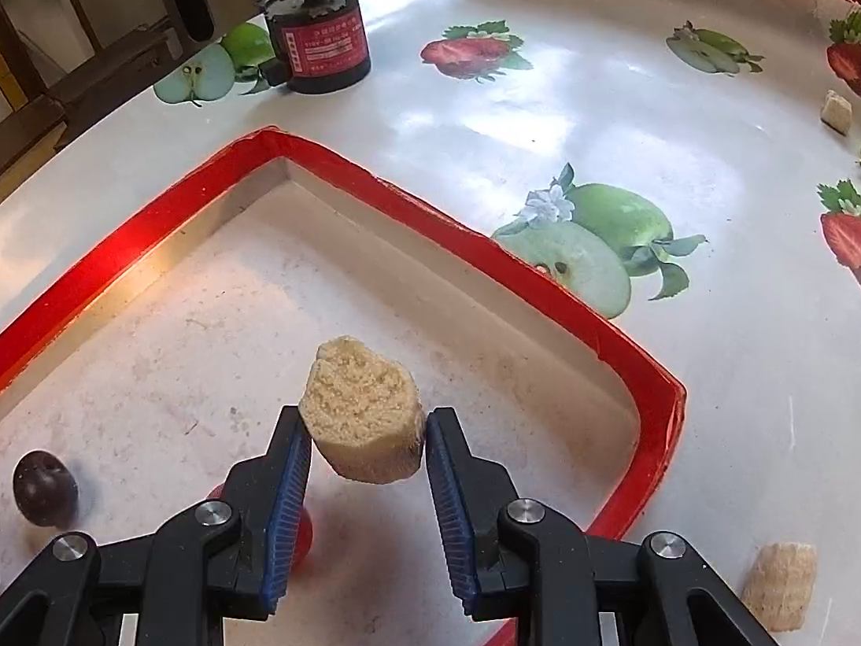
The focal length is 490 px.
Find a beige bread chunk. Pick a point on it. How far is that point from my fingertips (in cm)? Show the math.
Where the fingertips would meet: at (368, 429), depth ≈ 12.9 cm
Beige bread chunk: at (358, 406), depth ≈ 10.7 cm
Ahead = object depth - fingertip depth = 10.7 - 12.9 = -2.2 cm
Right of the fingertips ≈ -0.2 cm
Down from the fingertips ≈ -1.2 cm
Distance = √(ahead² + right² + down²) = √((-2.2)² + (-0.2)² + (-1.2)²) = 2.5 cm
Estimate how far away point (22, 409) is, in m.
0.179
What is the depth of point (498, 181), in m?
0.210
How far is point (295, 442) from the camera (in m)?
0.103
